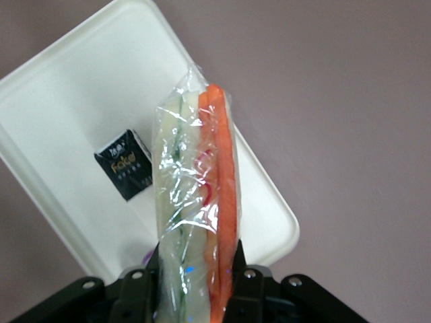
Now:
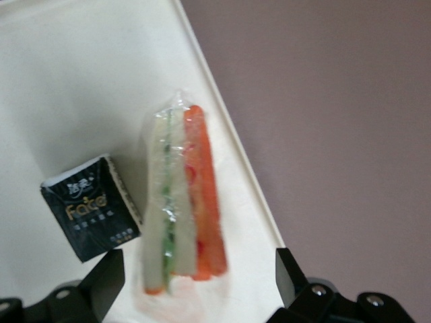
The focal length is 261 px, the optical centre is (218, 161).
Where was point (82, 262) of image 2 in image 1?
[126, 201]
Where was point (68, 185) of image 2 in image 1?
[110, 150]
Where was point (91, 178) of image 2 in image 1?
[123, 143]
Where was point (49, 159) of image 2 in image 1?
[96, 139]
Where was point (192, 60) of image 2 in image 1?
[179, 54]
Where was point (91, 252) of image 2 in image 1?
[131, 192]
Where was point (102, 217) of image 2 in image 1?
[134, 168]
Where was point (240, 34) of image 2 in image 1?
[210, 27]
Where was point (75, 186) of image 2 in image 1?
[114, 150]
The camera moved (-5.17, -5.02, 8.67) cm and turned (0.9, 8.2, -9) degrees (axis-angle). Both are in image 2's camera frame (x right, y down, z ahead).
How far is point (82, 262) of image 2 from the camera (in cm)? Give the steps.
In image 1: (126, 201)
Lens distortion: small
With the camera's turn undone = (126, 201) rotated by (-0.9, -8.2, 9) degrees = (75, 189)
Disparity in y = 189 - 262 = -73 px
Pixels from centre = 189 - 161 = 28 px
Depth = (focal length * move down - pixels from centre * move ahead) / disparity = (261 * (-5.02) - 28 * 8.67) / (-73) = (-1310.22 - 242.76) / (-73) = -1552.98 / (-73) = 21.3 cm
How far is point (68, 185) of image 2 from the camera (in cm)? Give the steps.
In image 1: (110, 150)
Lens distortion: small
With the camera's turn undone = (110, 150) rotated by (-0.9, -8.2, 9) degrees = (67, 132)
Disparity in y = 132 - 185 = -53 px
Pixels from centre = 132 - 161 = -29 px
Depth = (focal length * move down - pixels from centre * move ahead) / disparity = (261 * (-5.02) - (-29) * 8.67) / (-53) = (-1310.22 - (-251.43)) / (-53) = -1058.79 / (-53) = 20.0 cm
